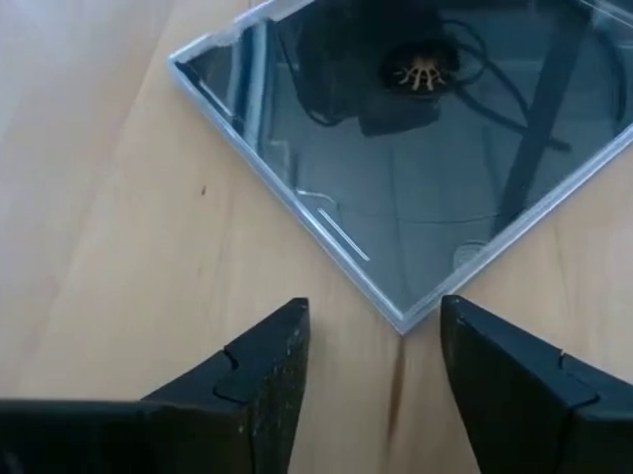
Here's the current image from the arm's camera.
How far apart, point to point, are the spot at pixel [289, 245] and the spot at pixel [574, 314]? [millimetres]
Close to 73 millimetres.
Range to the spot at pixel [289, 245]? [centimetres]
The depth is 12 centimetres.
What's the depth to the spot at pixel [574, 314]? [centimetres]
That's 10 centimetres.
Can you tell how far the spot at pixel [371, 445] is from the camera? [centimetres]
9 centimetres.
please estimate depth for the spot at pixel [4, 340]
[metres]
I'd estimate 0.11 metres.
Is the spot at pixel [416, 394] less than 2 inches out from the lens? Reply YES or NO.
NO.
